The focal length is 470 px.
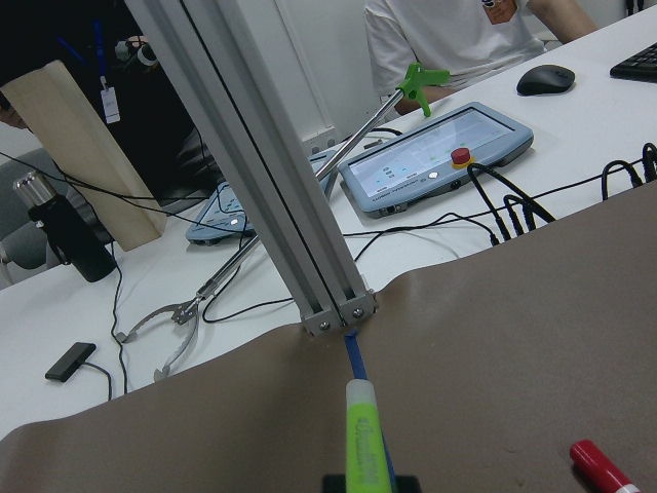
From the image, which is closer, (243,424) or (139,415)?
(243,424)

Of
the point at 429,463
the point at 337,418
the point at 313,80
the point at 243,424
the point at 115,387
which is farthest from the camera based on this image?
the point at 313,80

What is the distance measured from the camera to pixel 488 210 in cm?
68.2

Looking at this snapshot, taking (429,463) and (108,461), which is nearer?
(429,463)

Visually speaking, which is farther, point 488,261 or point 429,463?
point 488,261

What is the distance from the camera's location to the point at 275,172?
0.36 meters

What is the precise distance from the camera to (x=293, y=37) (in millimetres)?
2116

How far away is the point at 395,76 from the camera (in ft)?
4.43

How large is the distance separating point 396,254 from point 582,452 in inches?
17.03

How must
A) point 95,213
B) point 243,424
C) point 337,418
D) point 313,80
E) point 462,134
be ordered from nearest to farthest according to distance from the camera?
point 337,418 < point 243,424 < point 462,134 < point 95,213 < point 313,80

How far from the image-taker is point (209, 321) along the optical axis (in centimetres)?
72.0

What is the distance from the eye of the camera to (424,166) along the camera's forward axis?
0.80 metres

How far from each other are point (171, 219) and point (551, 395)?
968 millimetres

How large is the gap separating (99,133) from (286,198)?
2.489 ft

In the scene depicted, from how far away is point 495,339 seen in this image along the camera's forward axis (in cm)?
36.6

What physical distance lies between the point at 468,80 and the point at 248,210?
1172mm

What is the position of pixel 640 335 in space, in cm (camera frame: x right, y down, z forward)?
(21.3, 6.2, 32.4)

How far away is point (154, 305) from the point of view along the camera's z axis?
82.4cm

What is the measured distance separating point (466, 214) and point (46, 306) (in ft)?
2.82

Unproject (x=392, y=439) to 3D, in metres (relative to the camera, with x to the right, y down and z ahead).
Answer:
(0.044, 0.135, 0.330)

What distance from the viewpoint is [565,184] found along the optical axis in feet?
2.19

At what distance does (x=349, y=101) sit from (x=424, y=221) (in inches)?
67.64

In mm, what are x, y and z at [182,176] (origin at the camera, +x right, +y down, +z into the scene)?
(-401, -188, 1295)
